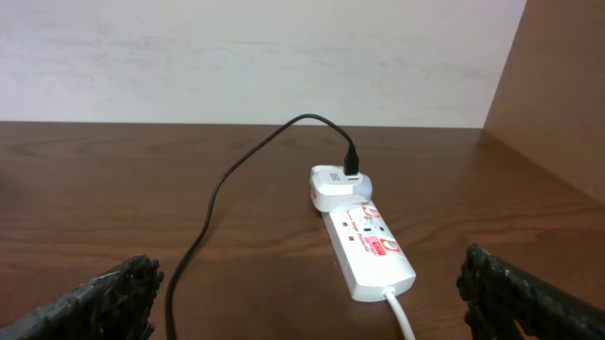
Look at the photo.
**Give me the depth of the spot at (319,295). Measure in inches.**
11.3

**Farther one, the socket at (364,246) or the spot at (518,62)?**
spot at (518,62)

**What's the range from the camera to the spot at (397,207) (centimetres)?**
41.8

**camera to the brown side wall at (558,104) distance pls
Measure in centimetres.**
52.4

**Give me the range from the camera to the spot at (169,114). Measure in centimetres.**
57.6

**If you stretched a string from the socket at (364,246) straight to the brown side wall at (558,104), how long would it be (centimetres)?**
47.6

